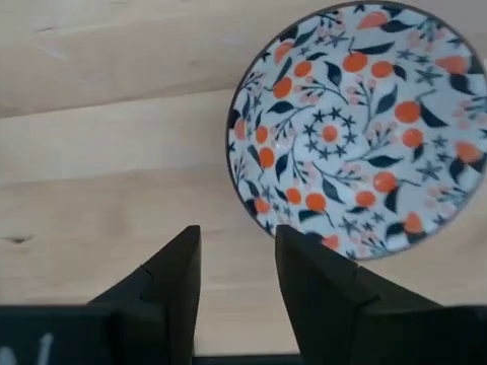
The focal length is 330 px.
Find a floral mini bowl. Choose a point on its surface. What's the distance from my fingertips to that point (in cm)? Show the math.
Where the fingertips would meet: pixel (241, 243), depth ≈ 11.0 cm
Floral mini bowl: pixel (362, 126), depth ≈ 19.1 cm
Forward = object depth - fingertip depth = 19.1 - 11.0 = 8.1 cm
Right of the fingertips ≈ 7.9 cm
Down from the fingertips ≈ -5.4 cm
Distance = √(forward² + right² + down²) = √(8.1² + 7.9² + (-5.4)²) = 12.5 cm
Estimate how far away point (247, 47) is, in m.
0.200
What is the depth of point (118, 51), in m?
0.208
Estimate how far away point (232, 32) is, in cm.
19.9
